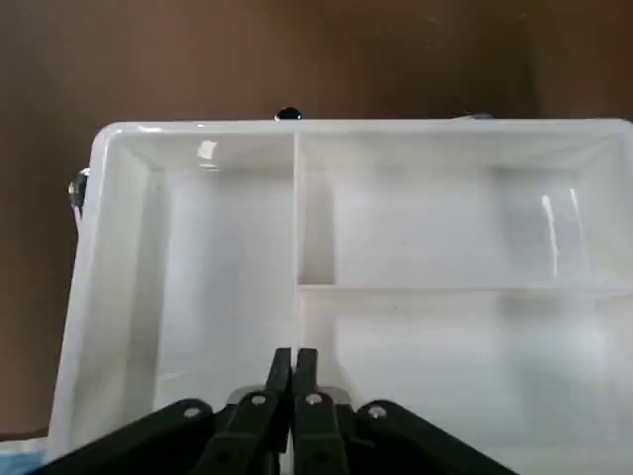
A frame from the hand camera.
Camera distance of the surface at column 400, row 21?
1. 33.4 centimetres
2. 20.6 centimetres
1
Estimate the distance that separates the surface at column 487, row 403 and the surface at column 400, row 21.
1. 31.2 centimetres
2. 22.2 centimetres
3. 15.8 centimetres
1
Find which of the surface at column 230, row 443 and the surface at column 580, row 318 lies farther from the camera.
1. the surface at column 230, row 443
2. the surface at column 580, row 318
2
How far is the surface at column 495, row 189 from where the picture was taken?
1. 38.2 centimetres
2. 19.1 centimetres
2
